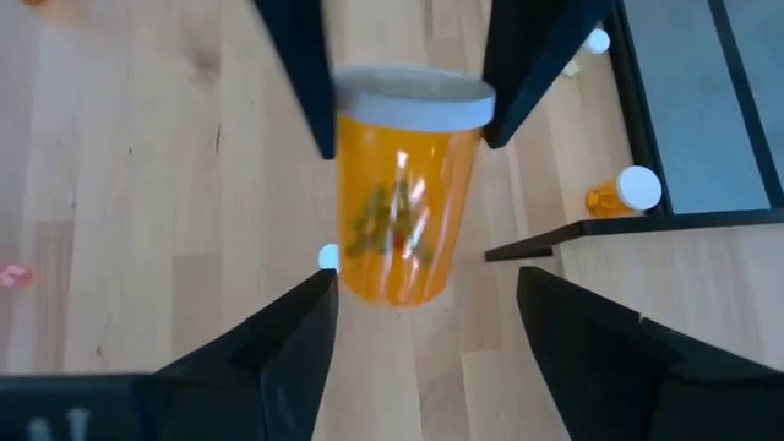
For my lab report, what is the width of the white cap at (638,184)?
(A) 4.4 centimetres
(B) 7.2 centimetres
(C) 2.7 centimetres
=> A
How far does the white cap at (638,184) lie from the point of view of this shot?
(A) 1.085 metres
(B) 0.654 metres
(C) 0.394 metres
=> C
